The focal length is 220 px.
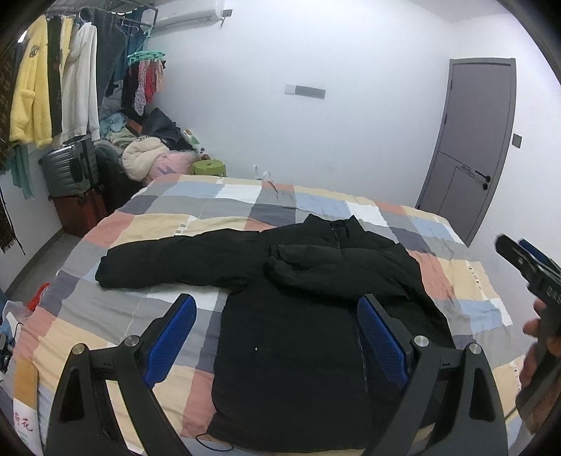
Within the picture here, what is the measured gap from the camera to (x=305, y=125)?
1.73m

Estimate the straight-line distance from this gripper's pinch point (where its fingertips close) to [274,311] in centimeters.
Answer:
36.7

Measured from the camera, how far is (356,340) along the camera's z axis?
411mm

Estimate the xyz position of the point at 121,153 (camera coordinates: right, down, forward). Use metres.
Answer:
(-1.353, -0.719, 1.409)

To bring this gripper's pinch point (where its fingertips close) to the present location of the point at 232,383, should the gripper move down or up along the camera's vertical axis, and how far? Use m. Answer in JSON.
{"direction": "down", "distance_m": 0.238}

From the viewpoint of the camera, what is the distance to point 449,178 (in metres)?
1.45

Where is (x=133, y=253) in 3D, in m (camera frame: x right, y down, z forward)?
(-0.416, 0.051, 0.521)

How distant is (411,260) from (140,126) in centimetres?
216.7

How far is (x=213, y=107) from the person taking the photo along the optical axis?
166.5cm

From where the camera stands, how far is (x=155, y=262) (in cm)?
50.9

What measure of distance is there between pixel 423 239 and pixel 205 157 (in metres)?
1.87

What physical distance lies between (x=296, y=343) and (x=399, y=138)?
206.3cm

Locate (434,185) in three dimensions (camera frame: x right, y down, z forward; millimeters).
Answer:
(1569, -500, 1688)

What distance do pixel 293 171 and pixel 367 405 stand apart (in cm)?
193.4

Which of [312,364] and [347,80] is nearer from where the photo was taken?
[312,364]

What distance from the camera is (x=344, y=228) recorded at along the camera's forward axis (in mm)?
756

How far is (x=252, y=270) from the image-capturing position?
55.2 cm

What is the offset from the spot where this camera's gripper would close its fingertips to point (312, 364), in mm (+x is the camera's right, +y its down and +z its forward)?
(69, 215, 232)

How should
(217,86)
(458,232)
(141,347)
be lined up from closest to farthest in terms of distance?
(141,347) → (458,232) → (217,86)

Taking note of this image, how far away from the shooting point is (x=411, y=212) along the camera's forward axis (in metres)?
1.04

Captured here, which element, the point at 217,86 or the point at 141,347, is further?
the point at 217,86

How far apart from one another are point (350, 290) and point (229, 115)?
1840 mm

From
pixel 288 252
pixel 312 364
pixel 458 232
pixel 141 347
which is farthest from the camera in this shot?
pixel 458 232

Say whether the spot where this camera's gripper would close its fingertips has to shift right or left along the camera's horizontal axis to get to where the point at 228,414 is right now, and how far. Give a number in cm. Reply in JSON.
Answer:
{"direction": "left", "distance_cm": 8.4}

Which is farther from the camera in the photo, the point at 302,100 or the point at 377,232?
the point at 302,100

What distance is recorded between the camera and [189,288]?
0.52 meters

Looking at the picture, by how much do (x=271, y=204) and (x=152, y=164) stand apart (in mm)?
1271
